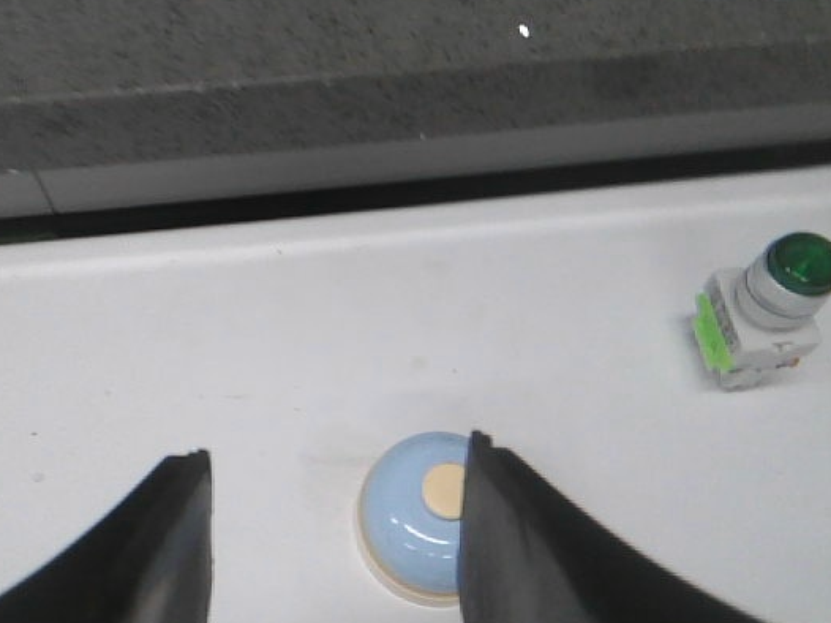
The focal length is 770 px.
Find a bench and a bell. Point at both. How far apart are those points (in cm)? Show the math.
Bench: pixel (65, 356), depth ≈ 34.1 cm
Bell: pixel (414, 513), depth ≈ 27.4 cm
Difference across the image ≈ 15.5 cm
Depth difference = 34.1 - 27.4 = 6.7 cm
Straight-line distance = √(difference across the image² + depth difference²) = √(15.5² + 6.7²) = 16.9 cm
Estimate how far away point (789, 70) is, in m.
0.31
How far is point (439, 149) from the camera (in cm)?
35.3
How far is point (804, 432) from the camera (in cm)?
32.2
